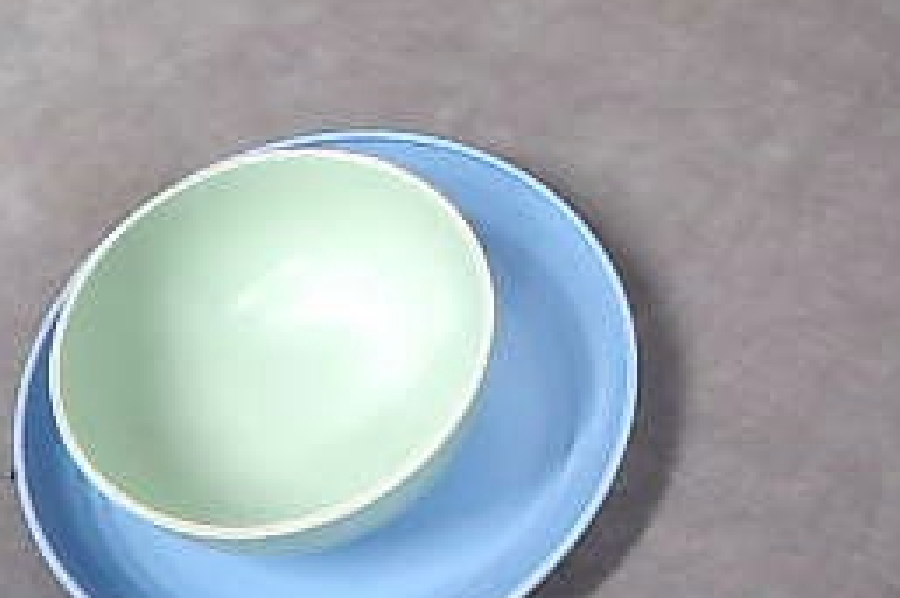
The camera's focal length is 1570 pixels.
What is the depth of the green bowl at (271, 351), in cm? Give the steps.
Real span ≈ 13.2 cm
Edge pixels: (54, 349), (488, 349)
Span in the image = 488 − 54 = 434 px
Distance from the camera = focal length × real span ÷ span in the image = 1570 × 13.2 ÷ 434 = 47.8 cm
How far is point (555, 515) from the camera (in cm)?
46.2
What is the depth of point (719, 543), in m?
0.460
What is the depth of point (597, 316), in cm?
48.9
